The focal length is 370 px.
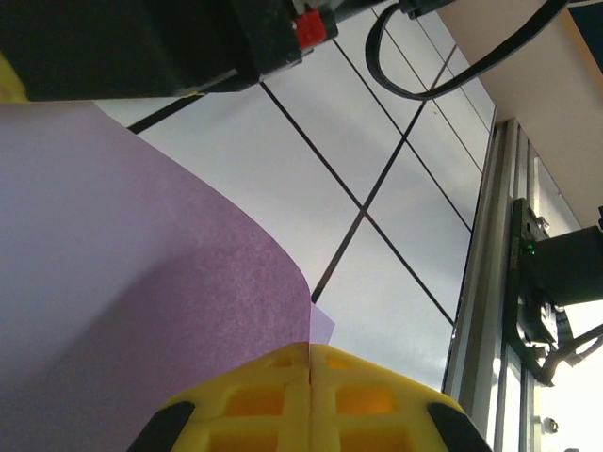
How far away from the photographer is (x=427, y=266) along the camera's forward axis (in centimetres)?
24.3

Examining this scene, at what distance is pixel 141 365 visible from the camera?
4.42 inches

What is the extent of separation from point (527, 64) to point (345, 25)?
373 mm

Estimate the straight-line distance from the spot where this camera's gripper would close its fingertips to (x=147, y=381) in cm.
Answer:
5.2

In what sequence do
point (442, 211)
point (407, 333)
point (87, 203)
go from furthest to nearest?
point (442, 211) > point (407, 333) > point (87, 203)

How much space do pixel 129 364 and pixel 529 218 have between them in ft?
1.367

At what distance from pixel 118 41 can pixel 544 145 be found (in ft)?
2.139

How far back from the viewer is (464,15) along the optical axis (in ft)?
1.655

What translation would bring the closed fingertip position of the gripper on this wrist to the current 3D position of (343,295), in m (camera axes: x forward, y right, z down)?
(0.087, 0.020, -0.002)

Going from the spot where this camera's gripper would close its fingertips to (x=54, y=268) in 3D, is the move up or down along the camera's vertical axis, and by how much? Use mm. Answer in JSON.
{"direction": "up", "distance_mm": 23}

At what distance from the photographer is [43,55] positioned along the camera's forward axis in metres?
0.081

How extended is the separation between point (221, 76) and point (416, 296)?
0.177 meters

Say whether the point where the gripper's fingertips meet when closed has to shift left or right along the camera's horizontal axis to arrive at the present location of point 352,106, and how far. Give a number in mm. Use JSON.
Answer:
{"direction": "right", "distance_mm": 34}

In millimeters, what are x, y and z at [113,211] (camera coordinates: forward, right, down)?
(122, -62, -6)

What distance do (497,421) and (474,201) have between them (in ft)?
0.602

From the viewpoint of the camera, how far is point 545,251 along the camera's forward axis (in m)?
0.329

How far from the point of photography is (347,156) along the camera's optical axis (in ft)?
0.739

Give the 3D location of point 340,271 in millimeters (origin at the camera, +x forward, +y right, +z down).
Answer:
(186, 20, 22)

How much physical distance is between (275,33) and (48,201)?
3.42 inches

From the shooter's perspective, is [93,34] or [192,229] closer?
[93,34]

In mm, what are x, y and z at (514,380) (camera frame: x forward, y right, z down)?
(269, 157, 111)

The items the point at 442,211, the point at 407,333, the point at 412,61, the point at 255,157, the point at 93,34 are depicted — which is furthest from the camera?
the point at 412,61

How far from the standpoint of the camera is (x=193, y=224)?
0.458ft

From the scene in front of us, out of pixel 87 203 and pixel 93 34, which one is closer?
pixel 93 34

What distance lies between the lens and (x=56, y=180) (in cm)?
11.4

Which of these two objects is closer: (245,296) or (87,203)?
(87,203)

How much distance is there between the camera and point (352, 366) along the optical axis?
3.05 inches
